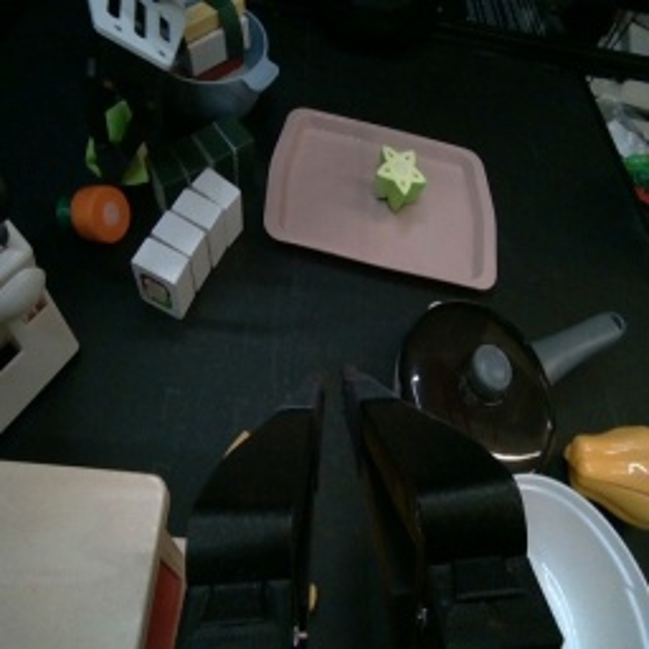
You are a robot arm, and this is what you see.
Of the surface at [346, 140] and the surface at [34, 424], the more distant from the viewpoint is the surface at [346, 140].
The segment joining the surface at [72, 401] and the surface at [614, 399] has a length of 454 mm.
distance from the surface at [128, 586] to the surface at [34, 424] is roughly 188 mm
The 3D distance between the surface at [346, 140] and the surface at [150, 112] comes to 214 mm.
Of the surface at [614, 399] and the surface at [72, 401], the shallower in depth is the surface at [72, 401].
